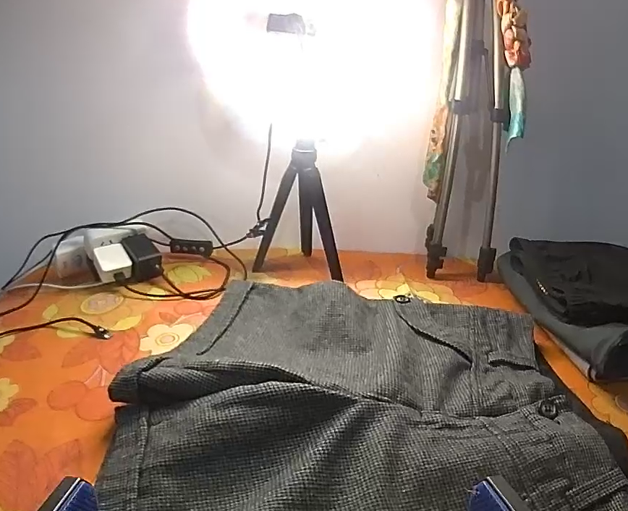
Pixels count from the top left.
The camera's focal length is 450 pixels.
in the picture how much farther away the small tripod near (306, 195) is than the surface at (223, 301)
11.1 cm

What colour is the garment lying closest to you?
The garment is dark grey.

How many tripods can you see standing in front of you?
I can see two tripods.

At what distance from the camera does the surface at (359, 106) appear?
63.7 cm

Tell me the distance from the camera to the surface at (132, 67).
59.5 cm

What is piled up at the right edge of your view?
It is a small stack of dark folded clothes.

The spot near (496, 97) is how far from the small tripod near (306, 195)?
30.3 cm

